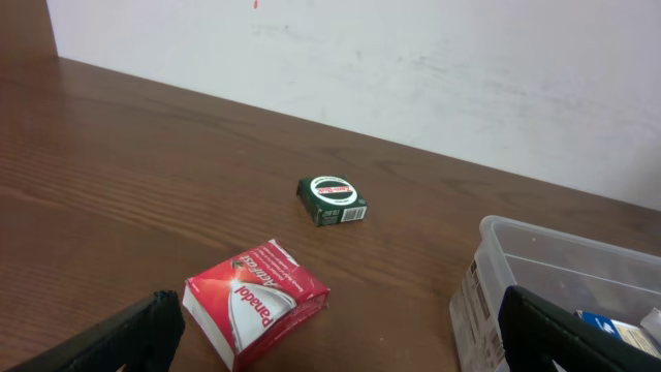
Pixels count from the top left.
Prompt: The container at pixel (x=597, y=278) is where the red Panadol box at pixel (x=255, y=295) has to end up. Which way does it move, left or right?
Response: right

Prompt: Consider the container at pixel (x=597, y=278). Is the green box at pixel (x=334, y=202) to its right or its left in the image?
Response: left

Prompt: For reaching the green box at pixel (x=334, y=202), does the container at pixel (x=597, y=278) go up or down in the picture?
Response: up

Prompt: In image coordinates, must the green box at pixel (x=334, y=202) move up or down to reach the red Panadol box at pixel (x=255, y=295)?
Response: down

Prompt: Hey, can you tell me whether the green box at pixel (x=334, y=202) is closer to the camera or farther from it than the red Panadol box at pixel (x=255, y=295)?
Response: farther

